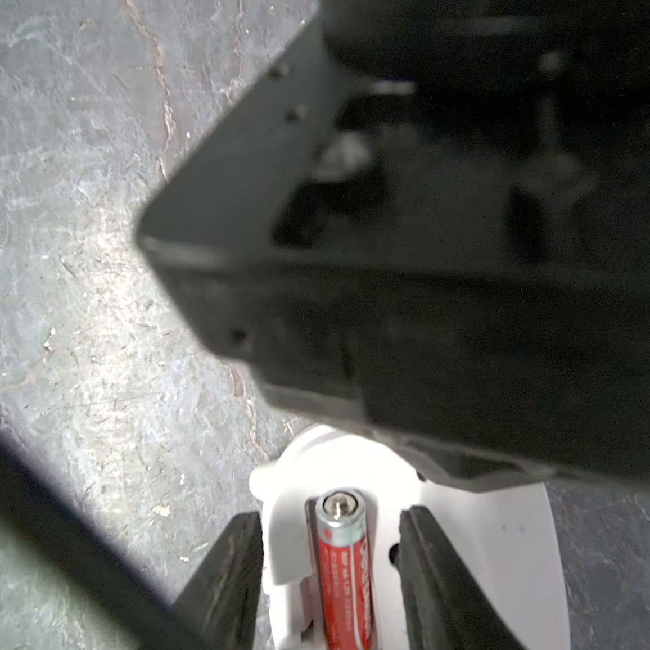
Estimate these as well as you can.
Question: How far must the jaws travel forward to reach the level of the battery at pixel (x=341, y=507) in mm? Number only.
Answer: 16

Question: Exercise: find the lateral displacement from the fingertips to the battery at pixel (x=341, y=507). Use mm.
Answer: right 2

